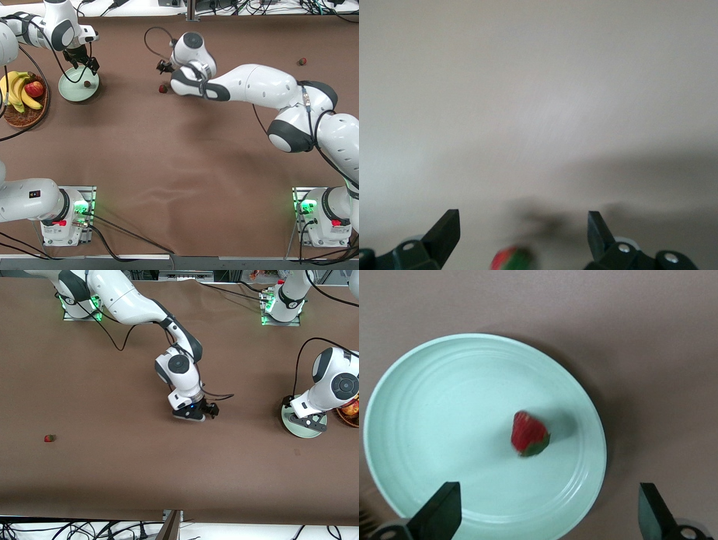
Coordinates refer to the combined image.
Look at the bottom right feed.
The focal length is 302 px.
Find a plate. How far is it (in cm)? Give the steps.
Location: (403, 388)
Edges: (381, 378), (589, 508)
Apparent size = sqrt((589 - 381)**2 + (508 - 378)**2) = 245 px
Real size ~ 19.6 cm
Distance = focal length * real size / apparent size = 302 * 19.6 / 245 = 24.2 cm
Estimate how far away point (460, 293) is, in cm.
23.8
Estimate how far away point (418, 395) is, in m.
0.25
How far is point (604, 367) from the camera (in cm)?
24.9
